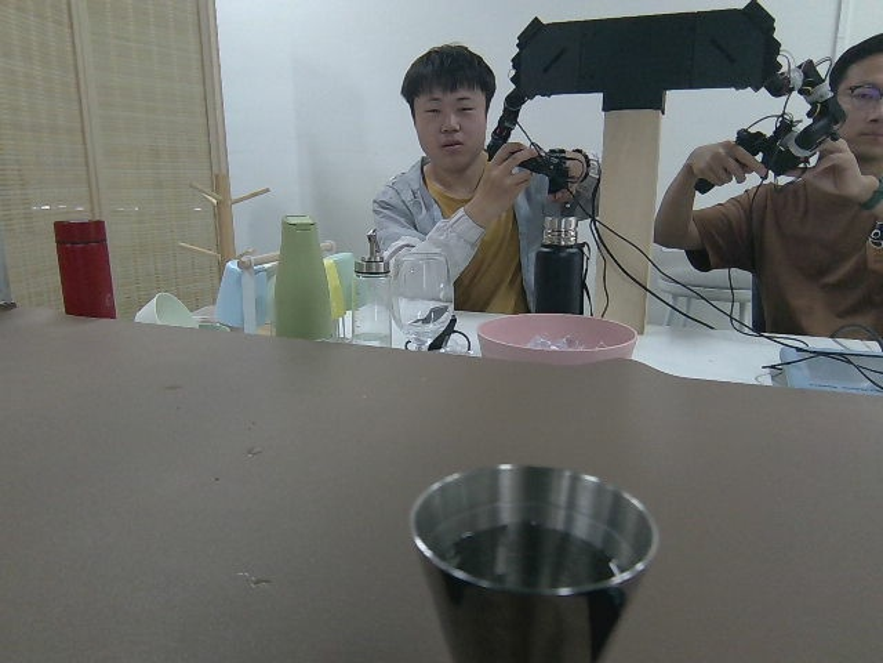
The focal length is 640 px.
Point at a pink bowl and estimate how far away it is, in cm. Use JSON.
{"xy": [587, 339], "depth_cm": 86.6}
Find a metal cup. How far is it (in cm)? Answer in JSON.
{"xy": [534, 558], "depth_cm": 14.4}
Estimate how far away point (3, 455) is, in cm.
42.6
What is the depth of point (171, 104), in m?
1.82
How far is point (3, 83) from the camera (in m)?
1.35
